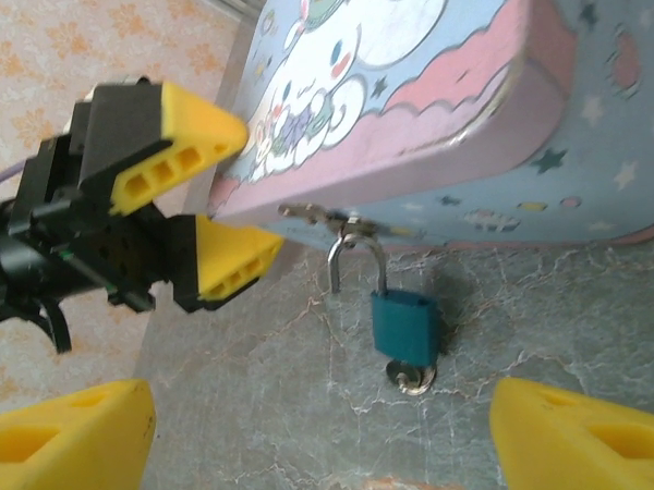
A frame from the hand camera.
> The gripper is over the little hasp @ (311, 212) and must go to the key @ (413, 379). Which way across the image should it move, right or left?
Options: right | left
right
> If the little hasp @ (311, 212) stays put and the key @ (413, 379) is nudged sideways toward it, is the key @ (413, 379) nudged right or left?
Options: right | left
left
